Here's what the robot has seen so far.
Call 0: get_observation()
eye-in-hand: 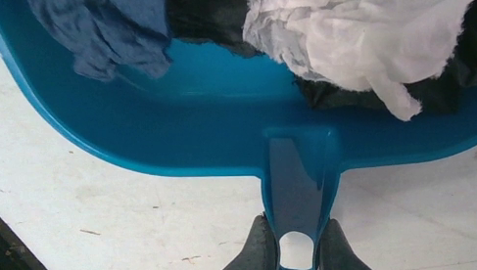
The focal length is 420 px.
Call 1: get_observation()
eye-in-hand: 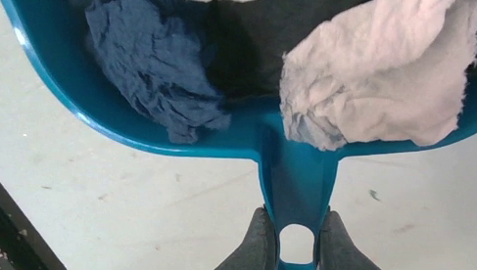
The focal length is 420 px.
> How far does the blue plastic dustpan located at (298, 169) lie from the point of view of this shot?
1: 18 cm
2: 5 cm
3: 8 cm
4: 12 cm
4
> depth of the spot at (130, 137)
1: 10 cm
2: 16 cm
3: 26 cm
1
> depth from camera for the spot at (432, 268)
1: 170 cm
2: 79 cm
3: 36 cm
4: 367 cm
3
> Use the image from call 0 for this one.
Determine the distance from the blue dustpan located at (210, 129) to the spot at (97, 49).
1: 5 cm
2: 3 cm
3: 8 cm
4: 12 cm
2
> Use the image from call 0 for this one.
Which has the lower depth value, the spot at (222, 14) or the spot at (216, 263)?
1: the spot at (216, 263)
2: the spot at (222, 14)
2
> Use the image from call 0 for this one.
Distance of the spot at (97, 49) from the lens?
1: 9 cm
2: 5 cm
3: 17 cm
1
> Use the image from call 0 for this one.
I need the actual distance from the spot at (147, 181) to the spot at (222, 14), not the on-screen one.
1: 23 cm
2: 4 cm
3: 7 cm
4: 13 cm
3
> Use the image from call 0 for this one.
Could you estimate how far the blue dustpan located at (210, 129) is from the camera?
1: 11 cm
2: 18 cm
1
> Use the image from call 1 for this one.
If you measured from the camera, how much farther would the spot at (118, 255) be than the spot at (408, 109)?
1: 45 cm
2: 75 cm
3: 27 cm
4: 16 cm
3
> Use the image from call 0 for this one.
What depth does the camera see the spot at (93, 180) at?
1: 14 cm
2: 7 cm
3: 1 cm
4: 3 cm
1
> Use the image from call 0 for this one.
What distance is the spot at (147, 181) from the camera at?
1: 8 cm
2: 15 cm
2
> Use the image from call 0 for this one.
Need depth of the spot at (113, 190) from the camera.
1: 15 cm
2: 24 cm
1
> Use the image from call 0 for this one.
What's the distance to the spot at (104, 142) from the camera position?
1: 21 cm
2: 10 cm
2
